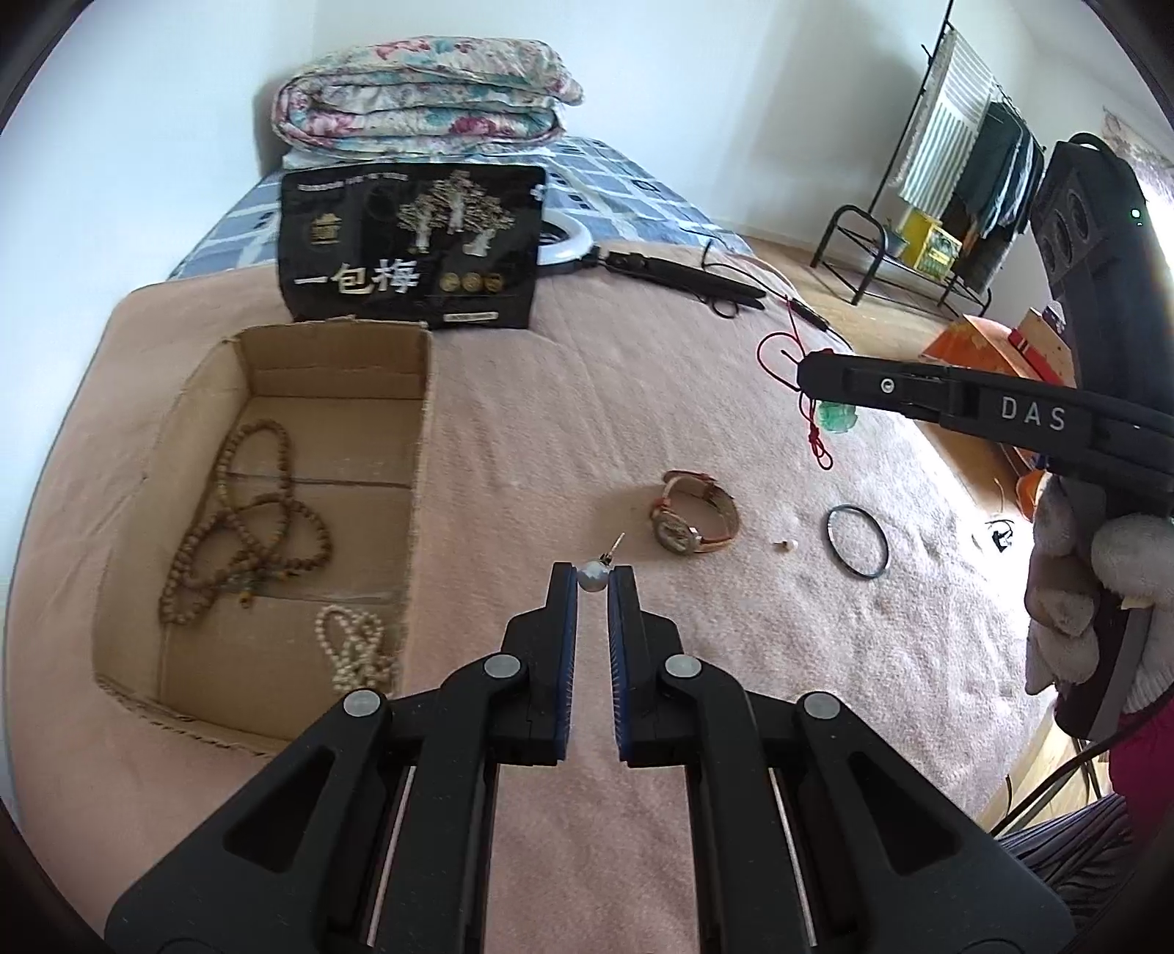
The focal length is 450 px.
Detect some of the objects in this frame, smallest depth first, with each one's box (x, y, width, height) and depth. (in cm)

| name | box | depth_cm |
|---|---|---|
| wristwatch | [650, 470, 90, 86] | 27.9 |
| cardboard box | [92, 320, 339, 431] | 30.3 |
| black snack bag | [277, 163, 269, 166] | 33.8 |

